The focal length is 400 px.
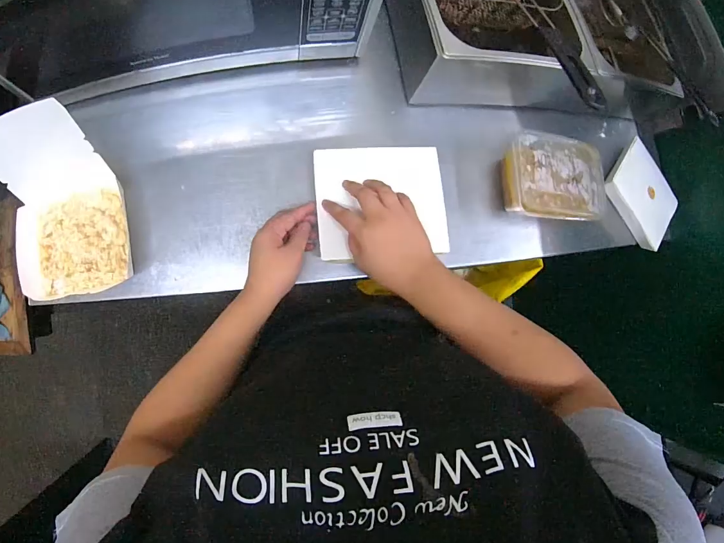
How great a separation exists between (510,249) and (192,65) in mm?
544

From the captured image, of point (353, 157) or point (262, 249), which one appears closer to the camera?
point (262, 249)

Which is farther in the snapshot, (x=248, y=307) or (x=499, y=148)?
(x=499, y=148)

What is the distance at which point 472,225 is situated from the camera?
0.569 meters

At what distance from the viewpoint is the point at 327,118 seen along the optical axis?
1.787 feet

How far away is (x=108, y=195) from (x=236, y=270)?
216 millimetres

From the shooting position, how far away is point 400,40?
0.551m

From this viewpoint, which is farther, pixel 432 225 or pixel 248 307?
pixel 432 225

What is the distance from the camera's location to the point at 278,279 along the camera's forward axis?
1.388 feet

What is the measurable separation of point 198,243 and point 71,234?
0.190 meters

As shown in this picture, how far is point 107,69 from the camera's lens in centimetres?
43.2

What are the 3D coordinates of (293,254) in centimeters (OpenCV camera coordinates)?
(-7.7, -1.9, 44.2)

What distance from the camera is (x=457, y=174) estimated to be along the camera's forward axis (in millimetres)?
570

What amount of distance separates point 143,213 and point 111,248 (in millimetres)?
72

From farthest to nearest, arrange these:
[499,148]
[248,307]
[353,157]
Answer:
[499,148], [353,157], [248,307]

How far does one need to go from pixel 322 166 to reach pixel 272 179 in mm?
78

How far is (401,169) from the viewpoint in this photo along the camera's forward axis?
1.655 feet

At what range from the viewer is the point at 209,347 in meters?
0.381

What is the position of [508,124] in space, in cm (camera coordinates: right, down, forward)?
(25.1, -23.8, 59.4)

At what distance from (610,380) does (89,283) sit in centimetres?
83.5

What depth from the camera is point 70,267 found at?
0.438 m

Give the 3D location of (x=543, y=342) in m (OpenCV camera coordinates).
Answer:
(0.189, 0.073, 0.373)

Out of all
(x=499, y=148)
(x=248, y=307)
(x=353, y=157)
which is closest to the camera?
(x=248, y=307)
